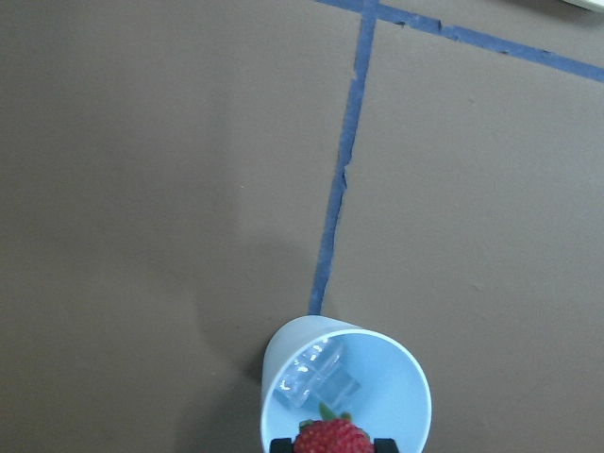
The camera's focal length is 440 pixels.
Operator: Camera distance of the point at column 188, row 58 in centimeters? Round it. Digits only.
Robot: 26
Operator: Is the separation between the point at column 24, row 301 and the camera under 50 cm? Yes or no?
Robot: yes
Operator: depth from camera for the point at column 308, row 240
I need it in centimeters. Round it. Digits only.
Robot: 27
